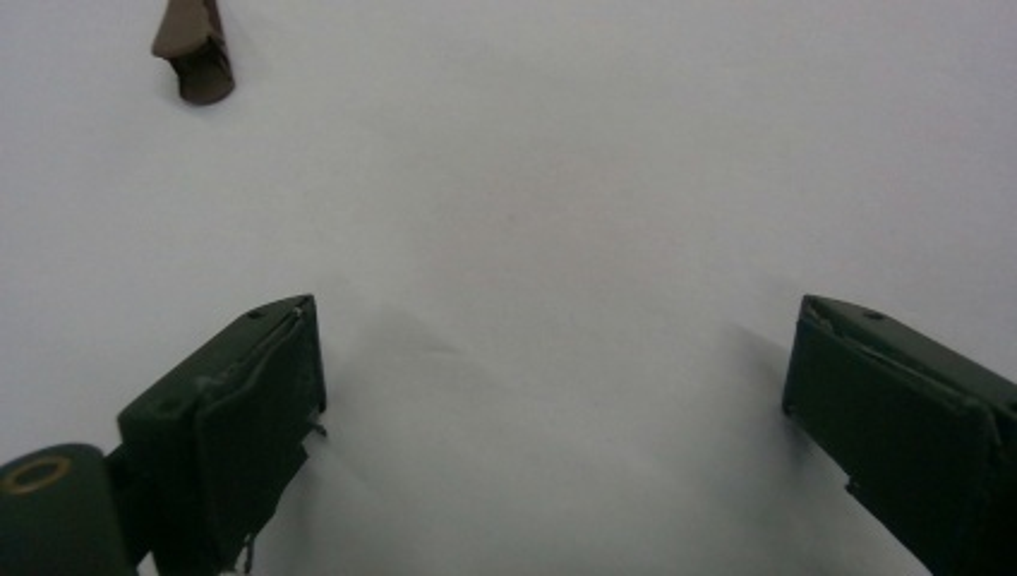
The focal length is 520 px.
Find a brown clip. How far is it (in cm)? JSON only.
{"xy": [188, 42], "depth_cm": 12.0}
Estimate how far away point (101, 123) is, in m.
0.128
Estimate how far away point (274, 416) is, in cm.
7.2
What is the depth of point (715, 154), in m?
0.123
